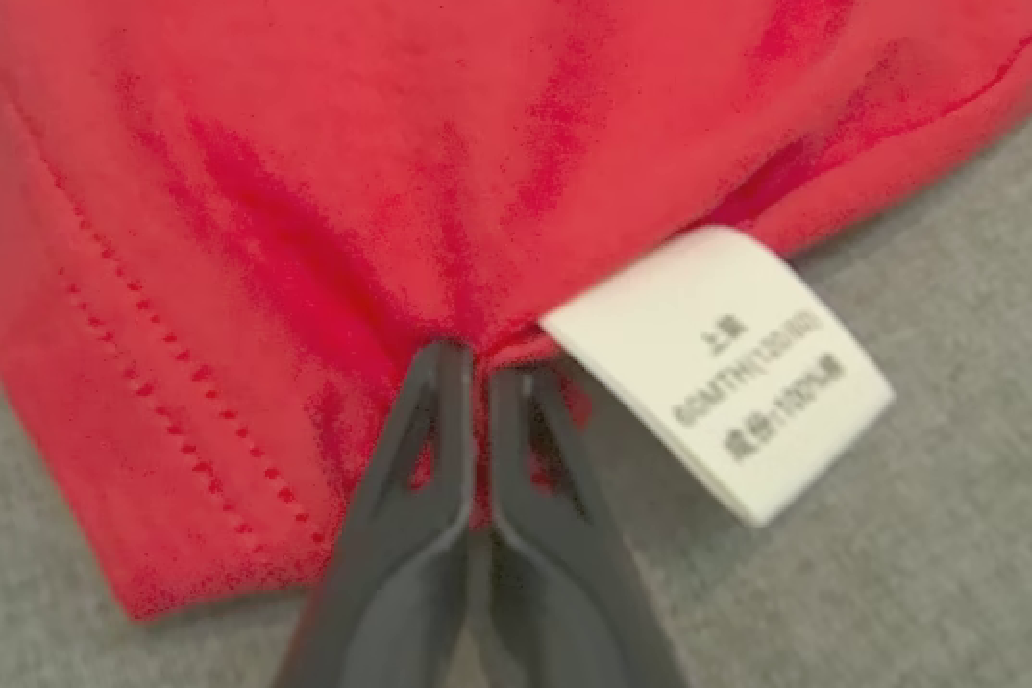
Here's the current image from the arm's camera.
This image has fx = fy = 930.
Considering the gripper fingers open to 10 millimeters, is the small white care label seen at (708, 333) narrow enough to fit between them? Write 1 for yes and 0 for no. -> 0
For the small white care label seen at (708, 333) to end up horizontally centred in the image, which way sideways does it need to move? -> Left
